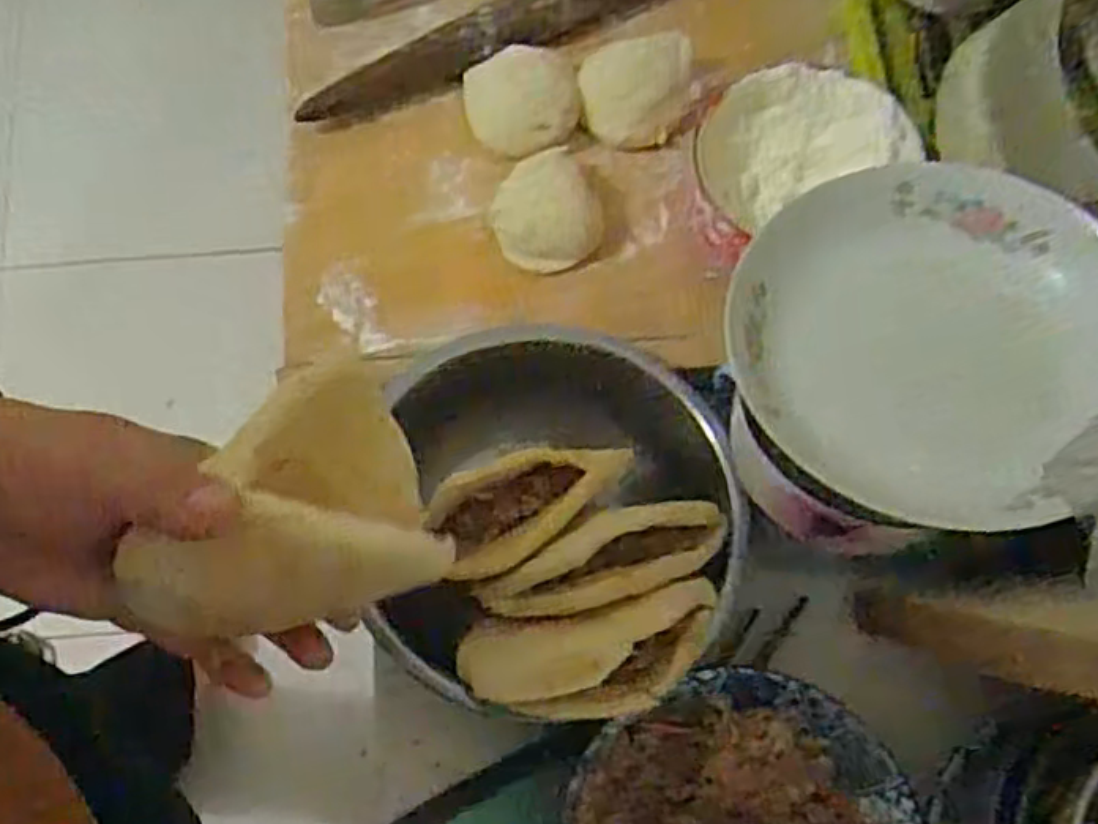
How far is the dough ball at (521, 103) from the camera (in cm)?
57.0
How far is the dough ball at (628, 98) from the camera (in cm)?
57.4
